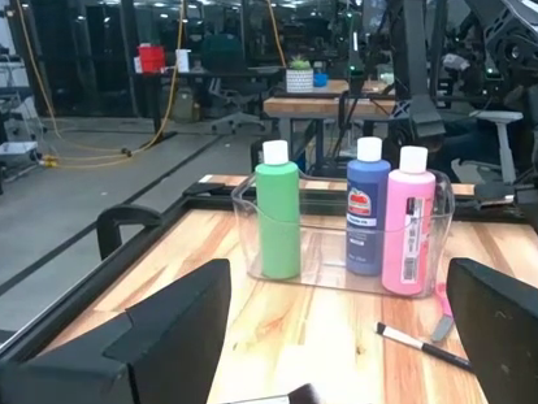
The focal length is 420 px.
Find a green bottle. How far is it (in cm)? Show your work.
Pixel: (277, 172)
Edges: (276, 140), (280, 278)
Size in the image = √((280 − 276)² + (278 − 140)²) = 138 px
True size ≈ 16.5 cm
Depth = focal length × true size / size in the image = 420 × 16.5 / 138 = 50.2 cm
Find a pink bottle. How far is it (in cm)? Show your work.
Pixel: (411, 187)
Edges: (401, 293), (415, 147)
Size in the image = √((415 − 401)² + (293 − 147)²) = 147 px
True size ≈ 16.5 cm
Depth = focal length × true size / size in the image = 420 × 16.5 / 147 = 47.1 cm
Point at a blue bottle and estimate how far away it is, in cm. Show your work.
Pixel: (367, 172)
Edges: (367, 274), (369, 137)
Size in the image = √((369 − 367)² + (274 − 137)²) = 137 px
True size ≈ 15.5 cm
Depth = focal length × true size / size in the image = 420 × 15.5 / 137 = 47.5 cm
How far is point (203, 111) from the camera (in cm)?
488.5
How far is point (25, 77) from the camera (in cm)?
385.9
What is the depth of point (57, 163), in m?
3.77
